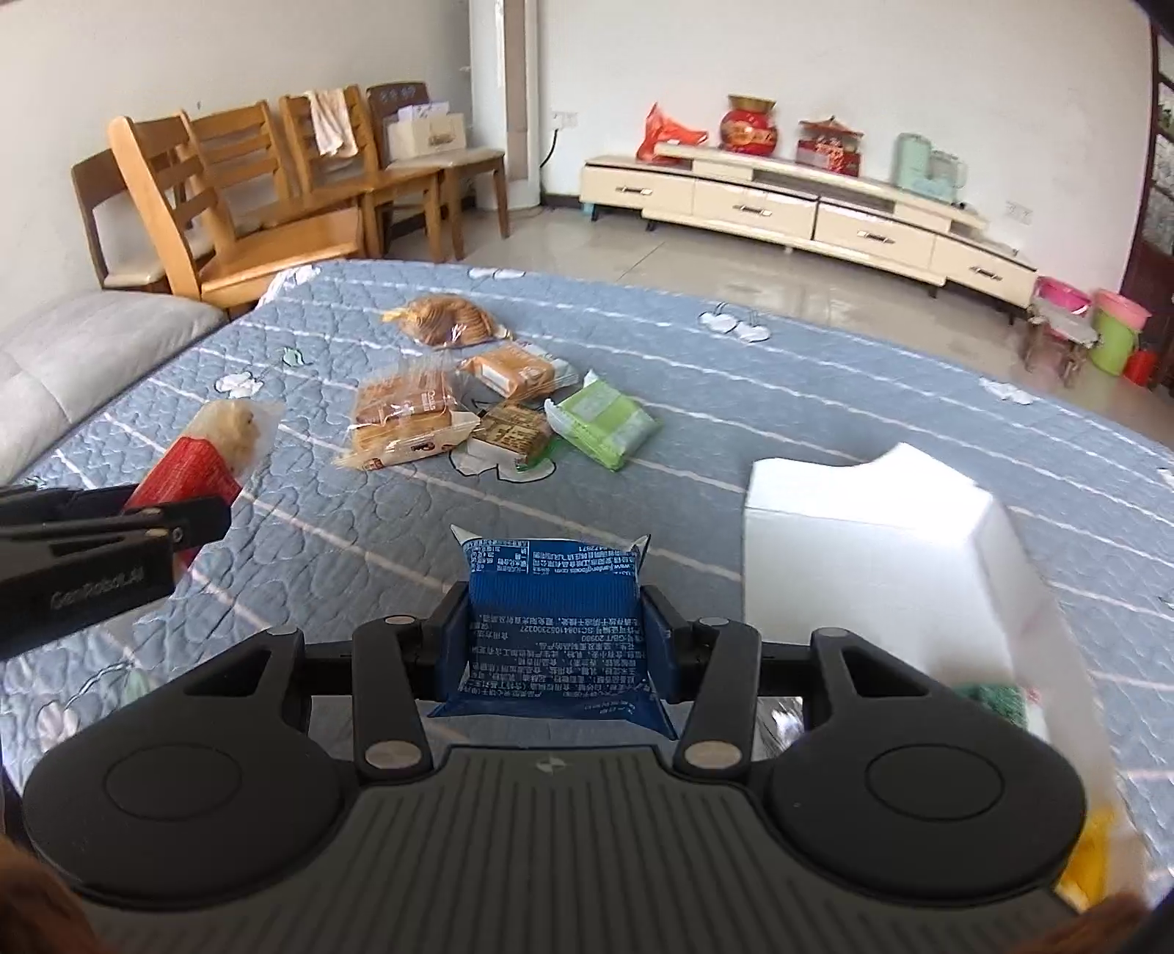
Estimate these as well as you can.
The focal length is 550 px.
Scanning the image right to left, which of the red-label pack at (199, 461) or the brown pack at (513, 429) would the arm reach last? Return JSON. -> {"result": "the red-label pack"}
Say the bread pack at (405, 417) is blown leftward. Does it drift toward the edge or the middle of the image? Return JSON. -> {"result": "the edge"}
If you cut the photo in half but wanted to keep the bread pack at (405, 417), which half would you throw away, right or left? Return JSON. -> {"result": "right"}
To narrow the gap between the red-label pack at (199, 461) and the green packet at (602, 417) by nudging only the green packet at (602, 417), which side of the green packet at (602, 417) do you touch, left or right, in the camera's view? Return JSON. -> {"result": "right"}
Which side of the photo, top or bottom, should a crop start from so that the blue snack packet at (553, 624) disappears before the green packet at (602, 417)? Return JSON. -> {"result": "bottom"}
